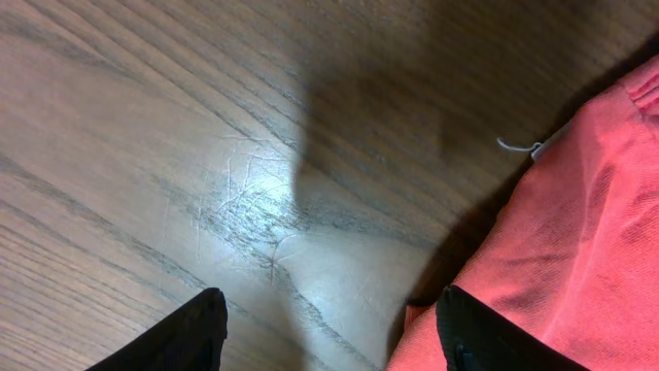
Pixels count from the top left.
Projected onto the approach axis, the distance from the fingertips to the red cloth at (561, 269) comes to 3.6 centimeters.
Measured sideways from the fingers, the position of the red cloth is 9.5 centimeters to the right.
